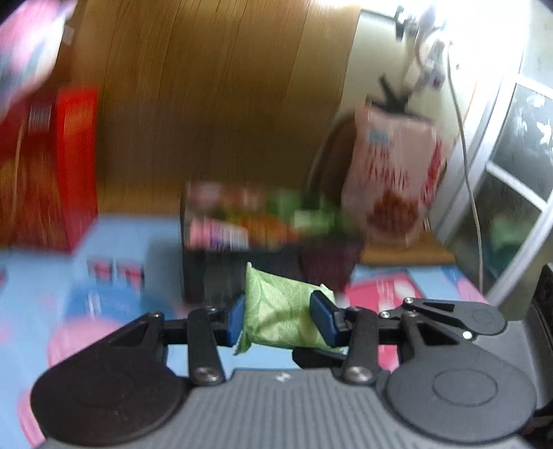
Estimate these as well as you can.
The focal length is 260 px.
What distance is the green leaf-print snack packet at (277, 304) from the camera at?

around 13.6 centimeters

Not the pixel distance, the real one: how far is the big pink snack bag at (391, 173) from the dark open box at (214, 276)?

around 32.8 centimeters

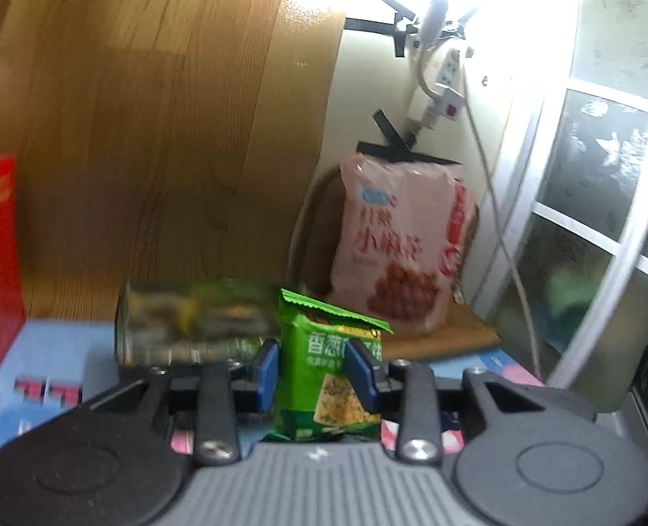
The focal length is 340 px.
What distance is the wooden board at (446, 343) from the camera at?

around 47.6 centimeters

Not the pixel distance, the real one: how far is the wooden board at (446, 343) from the pink snack bag at (400, 246)?

around 16.6 centimeters

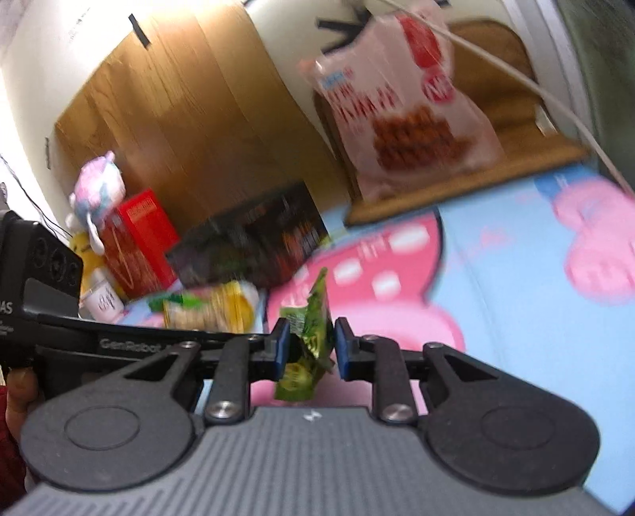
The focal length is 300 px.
What distance is the surface at (299, 125) from the camera at?

around 45.6 centimeters

Not the pixel distance, the real one: how far is the surface at (340, 386) from the mug at (104, 304)?

around 61.8 centimeters

